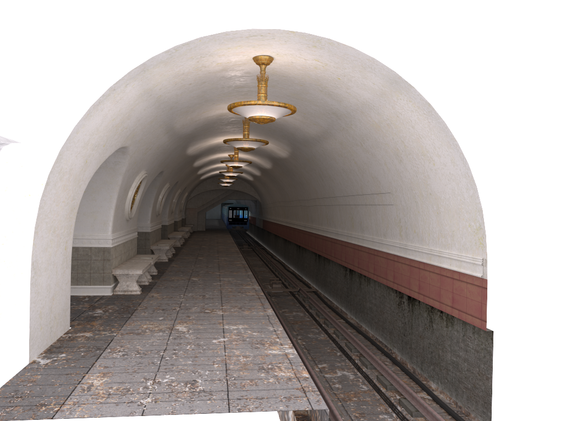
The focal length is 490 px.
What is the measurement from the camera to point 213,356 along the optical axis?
597 cm

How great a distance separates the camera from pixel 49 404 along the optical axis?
447 centimetres

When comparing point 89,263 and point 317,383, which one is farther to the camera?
point 89,263

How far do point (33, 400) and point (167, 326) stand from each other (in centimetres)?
297

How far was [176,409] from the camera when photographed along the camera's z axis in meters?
4.41

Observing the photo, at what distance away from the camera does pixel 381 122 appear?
25.8 feet

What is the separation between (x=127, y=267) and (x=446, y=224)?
21.7ft

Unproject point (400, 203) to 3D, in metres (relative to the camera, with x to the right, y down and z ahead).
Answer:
(2.22, -0.12, 9.05)

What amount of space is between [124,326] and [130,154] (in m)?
3.34

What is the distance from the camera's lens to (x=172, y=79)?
7.01 meters

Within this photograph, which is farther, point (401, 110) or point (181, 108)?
point (181, 108)

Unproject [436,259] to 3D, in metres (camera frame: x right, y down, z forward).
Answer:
(2.48, 0.78, 7.76)

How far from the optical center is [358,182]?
1111cm

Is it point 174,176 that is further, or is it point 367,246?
point 174,176

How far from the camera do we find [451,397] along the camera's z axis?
7412 mm

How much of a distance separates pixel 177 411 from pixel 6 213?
177 inches

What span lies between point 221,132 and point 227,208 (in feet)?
110

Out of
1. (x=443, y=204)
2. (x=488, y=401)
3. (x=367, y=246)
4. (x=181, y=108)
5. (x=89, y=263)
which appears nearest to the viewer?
(x=488, y=401)

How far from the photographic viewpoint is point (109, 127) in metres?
6.84

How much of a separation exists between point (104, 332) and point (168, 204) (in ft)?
49.4

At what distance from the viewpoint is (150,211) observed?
51.9 feet

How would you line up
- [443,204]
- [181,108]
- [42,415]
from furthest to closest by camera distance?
[181,108], [443,204], [42,415]

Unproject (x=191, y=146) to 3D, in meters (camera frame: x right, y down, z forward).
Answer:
(-2.66, -1.90, 14.50)
